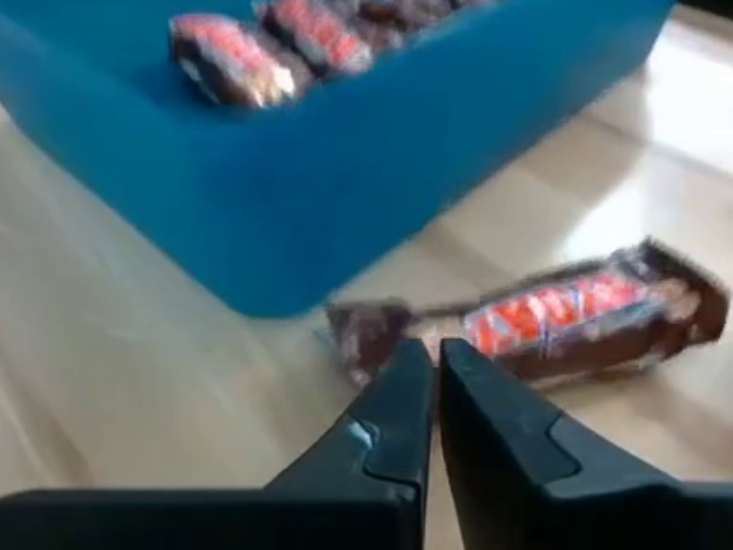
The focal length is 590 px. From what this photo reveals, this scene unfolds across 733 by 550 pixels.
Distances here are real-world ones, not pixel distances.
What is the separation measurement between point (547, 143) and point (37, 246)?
0.188 meters

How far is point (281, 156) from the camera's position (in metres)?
0.122

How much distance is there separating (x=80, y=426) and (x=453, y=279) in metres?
0.108

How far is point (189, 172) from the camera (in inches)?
4.85

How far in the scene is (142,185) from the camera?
0.154m

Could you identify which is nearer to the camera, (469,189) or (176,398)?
(176,398)

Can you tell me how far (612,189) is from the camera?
0.684ft

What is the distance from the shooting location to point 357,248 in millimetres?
168

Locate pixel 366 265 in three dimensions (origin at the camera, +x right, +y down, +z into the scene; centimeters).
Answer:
(0.0, -0.3, 17.9)

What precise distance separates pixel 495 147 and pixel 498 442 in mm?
144

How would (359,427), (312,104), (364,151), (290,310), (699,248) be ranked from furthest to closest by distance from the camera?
1. (699,248)
2. (290,310)
3. (364,151)
4. (312,104)
5. (359,427)

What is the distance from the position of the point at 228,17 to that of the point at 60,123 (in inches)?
5.42

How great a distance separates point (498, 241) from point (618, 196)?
52 millimetres

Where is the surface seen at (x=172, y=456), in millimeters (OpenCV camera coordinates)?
(-45, 43, 140)

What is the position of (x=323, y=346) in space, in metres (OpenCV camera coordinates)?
(-0.012, 0.019, 0.162)

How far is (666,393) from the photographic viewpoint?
14.7 centimetres

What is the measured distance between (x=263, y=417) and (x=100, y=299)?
68 mm

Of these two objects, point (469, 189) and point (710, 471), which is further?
point (469, 189)

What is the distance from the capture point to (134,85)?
266 millimetres

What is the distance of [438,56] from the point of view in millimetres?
142

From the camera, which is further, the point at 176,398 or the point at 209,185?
the point at 176,398

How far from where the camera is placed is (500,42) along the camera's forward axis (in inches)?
6.29

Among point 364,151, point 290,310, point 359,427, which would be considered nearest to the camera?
point 359,427
